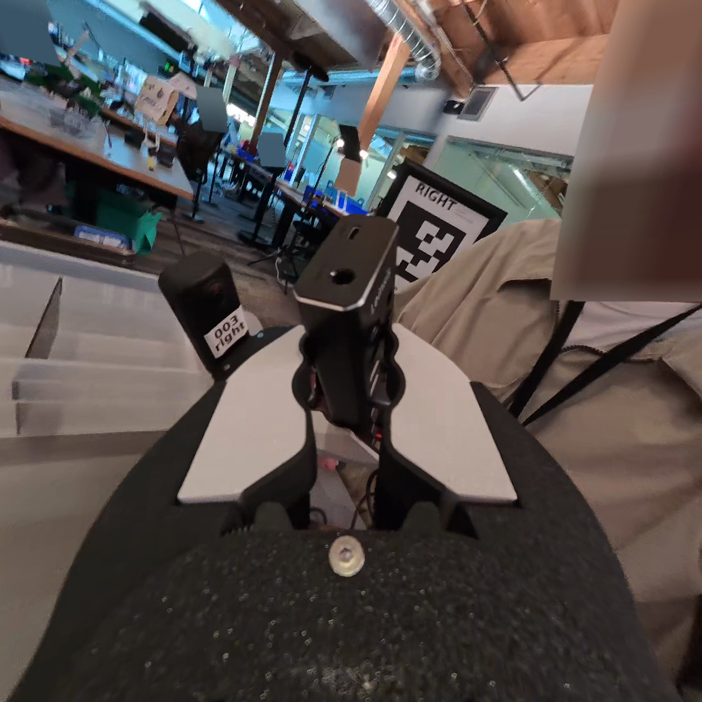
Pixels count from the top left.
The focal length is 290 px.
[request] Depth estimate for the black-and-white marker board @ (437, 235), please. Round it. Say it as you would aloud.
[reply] Sixty-six centimetres.
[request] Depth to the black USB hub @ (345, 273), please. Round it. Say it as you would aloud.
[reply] Ten centimetres.
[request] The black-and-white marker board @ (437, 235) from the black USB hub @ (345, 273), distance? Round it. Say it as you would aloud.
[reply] Sixty-three centimetres.
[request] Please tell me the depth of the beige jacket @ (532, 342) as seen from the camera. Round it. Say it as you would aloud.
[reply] Thirty-eight centimetres.
